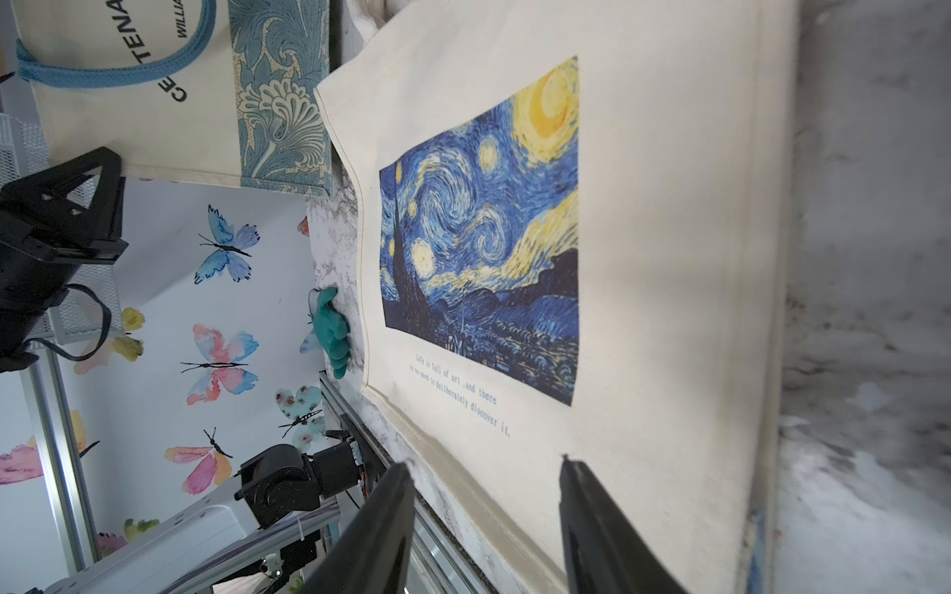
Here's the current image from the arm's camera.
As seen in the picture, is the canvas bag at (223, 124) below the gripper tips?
Nope
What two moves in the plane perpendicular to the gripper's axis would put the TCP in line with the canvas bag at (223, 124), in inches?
10.6 in to the left / 3.2 in up
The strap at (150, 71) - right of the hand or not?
Nope
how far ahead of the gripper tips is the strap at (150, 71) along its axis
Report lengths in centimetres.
About 28.5 cm
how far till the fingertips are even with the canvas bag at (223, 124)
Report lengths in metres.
About 0.317 m
